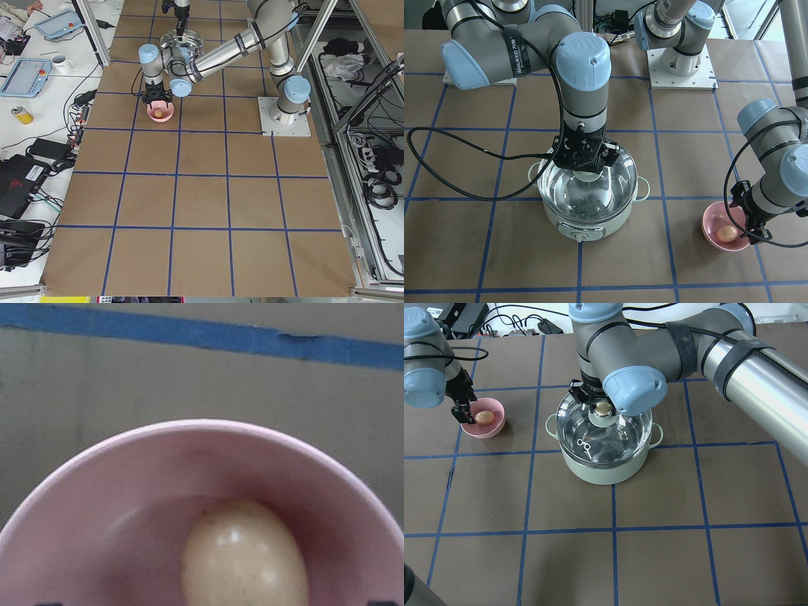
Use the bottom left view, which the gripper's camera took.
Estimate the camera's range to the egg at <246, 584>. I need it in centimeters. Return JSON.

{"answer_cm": 19.7}

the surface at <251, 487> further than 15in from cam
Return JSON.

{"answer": false}

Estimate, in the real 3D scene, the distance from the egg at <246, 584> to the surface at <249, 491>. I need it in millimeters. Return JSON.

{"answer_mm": 33}

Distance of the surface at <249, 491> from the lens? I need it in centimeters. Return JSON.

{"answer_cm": 21.2}

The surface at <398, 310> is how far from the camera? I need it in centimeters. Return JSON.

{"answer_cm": 22.3}

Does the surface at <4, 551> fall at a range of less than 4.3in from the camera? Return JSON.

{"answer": false}

